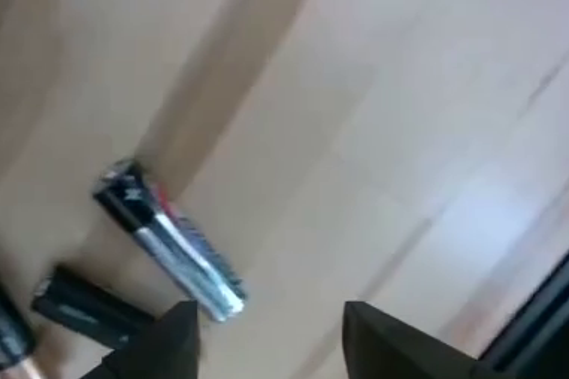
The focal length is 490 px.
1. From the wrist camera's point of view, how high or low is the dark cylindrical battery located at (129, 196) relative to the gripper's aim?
22 millimetres up
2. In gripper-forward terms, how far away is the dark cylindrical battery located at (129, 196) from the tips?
About 30 millimetres
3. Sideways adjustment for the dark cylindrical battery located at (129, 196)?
36 millimetres left
